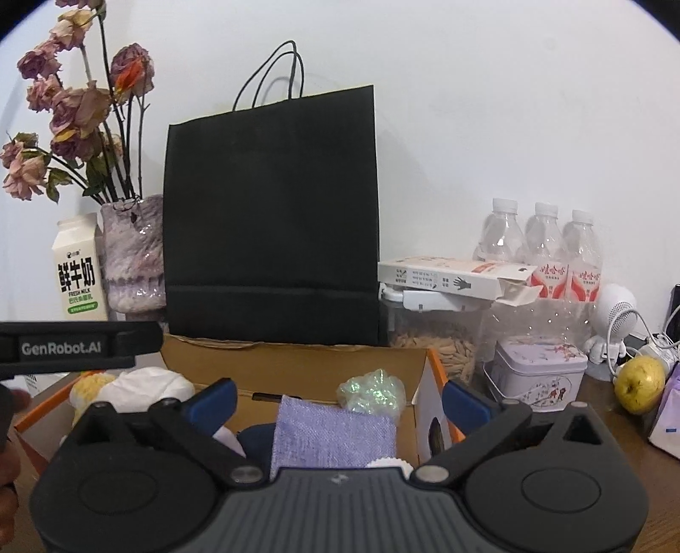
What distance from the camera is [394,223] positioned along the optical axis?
39.5 cm

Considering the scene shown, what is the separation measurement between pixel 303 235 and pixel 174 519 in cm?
28.1

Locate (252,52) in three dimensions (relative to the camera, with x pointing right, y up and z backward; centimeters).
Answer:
(-13.3, 38.0, -34.4)

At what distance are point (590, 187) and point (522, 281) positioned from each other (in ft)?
0.86

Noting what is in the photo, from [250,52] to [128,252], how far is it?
34.0 centimetres

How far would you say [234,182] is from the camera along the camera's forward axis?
29.9cm

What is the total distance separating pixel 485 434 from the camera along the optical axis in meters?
0.07

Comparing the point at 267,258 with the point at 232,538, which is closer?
the point at 232,538

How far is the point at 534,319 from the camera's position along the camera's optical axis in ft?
1.14

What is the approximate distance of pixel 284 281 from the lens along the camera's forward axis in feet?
1.04

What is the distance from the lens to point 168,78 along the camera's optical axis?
0.37 meters

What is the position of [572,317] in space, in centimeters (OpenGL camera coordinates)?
(30.6, -1.4, -33.5)

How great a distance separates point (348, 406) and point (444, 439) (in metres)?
0.09

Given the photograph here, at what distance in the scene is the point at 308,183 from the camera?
0.28 meters

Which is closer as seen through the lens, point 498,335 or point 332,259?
point 332,259

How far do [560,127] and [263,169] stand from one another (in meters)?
0.40

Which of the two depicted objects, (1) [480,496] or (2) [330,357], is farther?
(2) [330,357]

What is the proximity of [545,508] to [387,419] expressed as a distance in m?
0.21

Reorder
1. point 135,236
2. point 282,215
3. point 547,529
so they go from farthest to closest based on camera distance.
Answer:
point 135,236
point 282,215
point 547,529

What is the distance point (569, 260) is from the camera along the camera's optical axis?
0.33 m

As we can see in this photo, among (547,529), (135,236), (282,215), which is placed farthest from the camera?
(135,236)

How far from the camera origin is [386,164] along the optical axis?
374 millimetres

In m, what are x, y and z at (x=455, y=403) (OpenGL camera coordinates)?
(0.046, -0.040, -0.119)
